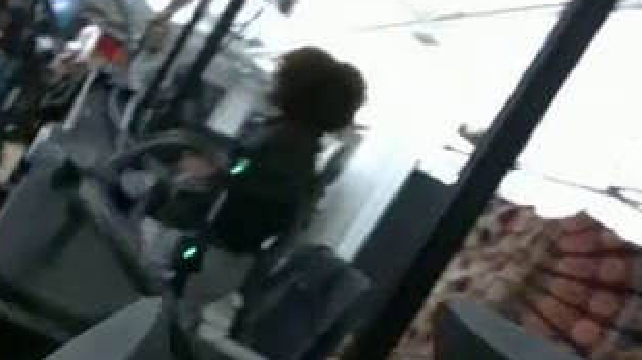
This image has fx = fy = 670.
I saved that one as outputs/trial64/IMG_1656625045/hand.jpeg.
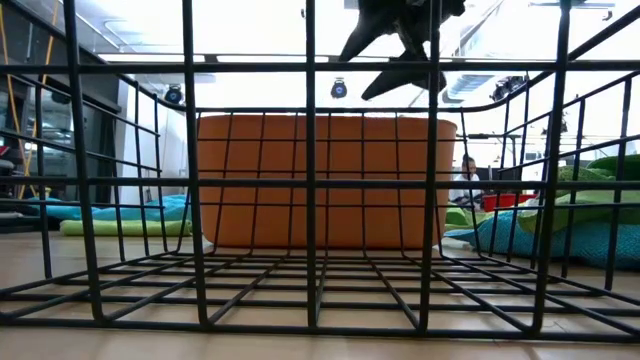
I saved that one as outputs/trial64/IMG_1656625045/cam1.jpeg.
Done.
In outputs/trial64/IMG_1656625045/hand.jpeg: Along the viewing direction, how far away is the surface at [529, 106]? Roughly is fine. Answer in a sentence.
The depth of the surface at [529, 106] is 68 centimetres.
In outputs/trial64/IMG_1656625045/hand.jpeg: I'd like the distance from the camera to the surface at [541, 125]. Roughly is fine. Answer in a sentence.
The estimated depth of the surface at [541, 125] from the camera is 69 centimetres.
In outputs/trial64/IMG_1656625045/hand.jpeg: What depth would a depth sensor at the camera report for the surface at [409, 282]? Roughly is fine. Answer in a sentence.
The distance between the lens and the surface at [409, 282] is 67 centimetres.
